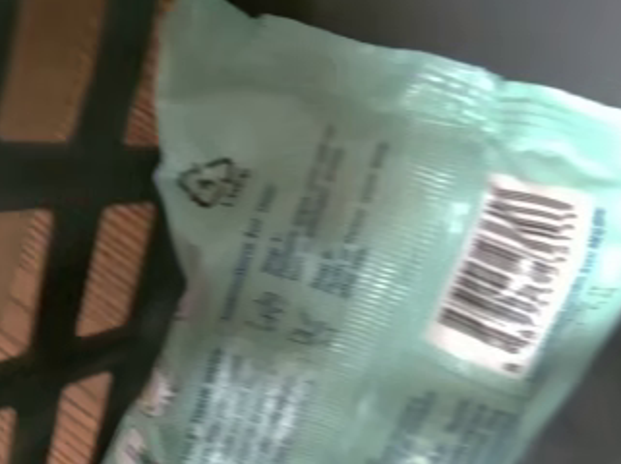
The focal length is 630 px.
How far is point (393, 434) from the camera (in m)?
0.102
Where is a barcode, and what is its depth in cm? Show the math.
Location: (521, 261)
Opposite edges: (479, 363), (549, 187)
Size in the image = √((549 - 479)² + (363 - 187)²) = 189 px
Physical size ≈ 2.8 cm
Depth = focal length × physical size / size in the image = 630 × 2.8 / 189 = 9.3 cm
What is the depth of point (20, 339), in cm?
10.3
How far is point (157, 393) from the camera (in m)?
0.111
